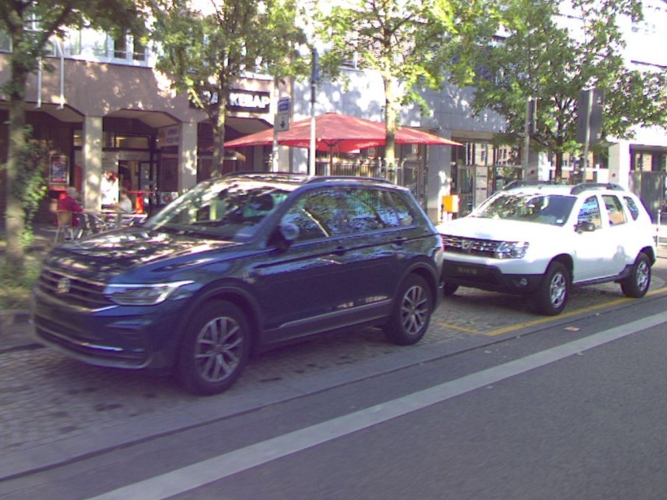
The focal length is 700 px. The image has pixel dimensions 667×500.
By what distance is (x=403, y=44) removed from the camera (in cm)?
1310

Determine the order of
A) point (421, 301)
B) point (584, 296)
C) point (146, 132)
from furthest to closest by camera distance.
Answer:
point (146, 132)
point (584, 296)
point (421, 301)

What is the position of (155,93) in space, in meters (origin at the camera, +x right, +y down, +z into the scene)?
(-5.38, -4.55, 20.41)

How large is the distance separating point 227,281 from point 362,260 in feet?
5.38

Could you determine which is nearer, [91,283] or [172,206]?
[91,283]

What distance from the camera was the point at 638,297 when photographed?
11.1 meters

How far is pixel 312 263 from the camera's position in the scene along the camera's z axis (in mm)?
5906

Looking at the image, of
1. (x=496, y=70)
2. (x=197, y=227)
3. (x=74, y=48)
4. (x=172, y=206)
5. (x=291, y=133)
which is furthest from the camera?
(x=496, y=70)

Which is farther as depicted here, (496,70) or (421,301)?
(496,70)

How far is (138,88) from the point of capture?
2005cm

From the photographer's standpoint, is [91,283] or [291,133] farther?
[291,133]

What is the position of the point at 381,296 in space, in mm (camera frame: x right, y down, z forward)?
(427, 407, 6766)

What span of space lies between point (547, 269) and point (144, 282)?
591 cm

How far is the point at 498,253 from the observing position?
9.21 meters

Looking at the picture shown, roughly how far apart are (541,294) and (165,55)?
461 inches

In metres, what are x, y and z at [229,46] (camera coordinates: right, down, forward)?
(-2.33, -4.41, 15.30)

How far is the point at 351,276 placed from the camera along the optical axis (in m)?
6.39

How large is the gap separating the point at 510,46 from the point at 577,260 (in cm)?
1778

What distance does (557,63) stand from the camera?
23.7 meters

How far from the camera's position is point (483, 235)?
369 inches

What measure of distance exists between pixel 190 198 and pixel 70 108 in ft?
47.3

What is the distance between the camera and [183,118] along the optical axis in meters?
21.1

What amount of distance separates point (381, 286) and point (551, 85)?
17.8m
